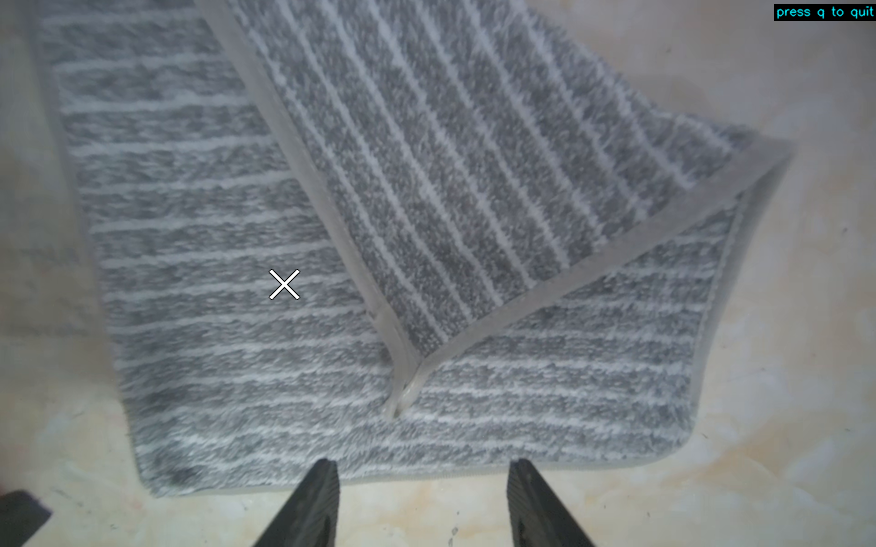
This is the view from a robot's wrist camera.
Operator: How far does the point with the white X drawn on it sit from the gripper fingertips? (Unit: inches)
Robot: 3
